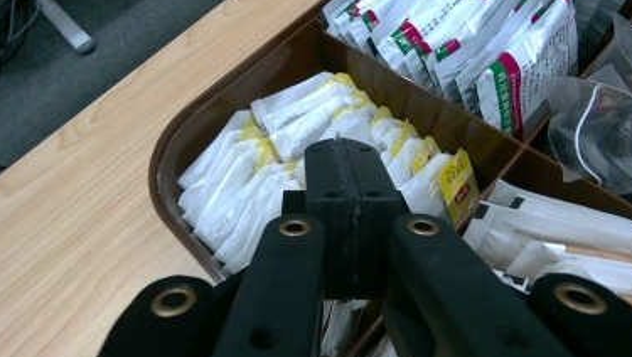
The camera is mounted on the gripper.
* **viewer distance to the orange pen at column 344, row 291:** Not in view
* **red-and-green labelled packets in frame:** Yep
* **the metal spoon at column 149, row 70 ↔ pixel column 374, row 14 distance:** Not in frame
